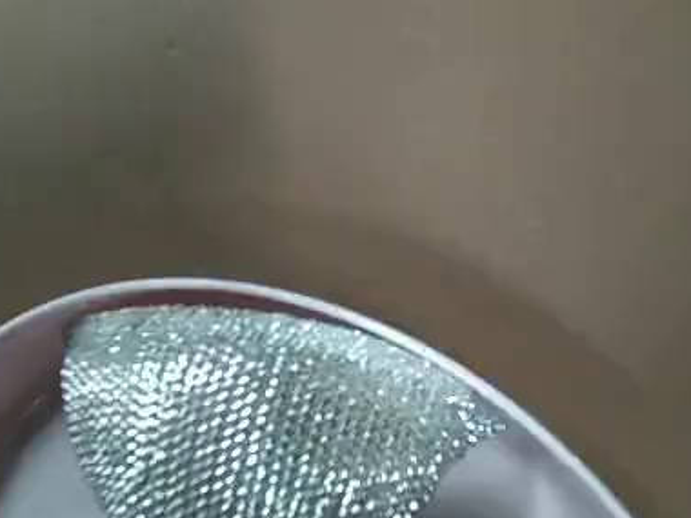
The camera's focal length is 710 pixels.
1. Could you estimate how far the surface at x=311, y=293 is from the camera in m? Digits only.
0.134
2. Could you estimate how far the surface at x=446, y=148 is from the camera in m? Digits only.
0.125
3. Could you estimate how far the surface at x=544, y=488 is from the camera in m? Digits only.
0.120
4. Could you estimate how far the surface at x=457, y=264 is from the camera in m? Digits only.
0.126
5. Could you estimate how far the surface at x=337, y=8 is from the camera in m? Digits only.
0.129
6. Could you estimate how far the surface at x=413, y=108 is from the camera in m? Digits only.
0.126
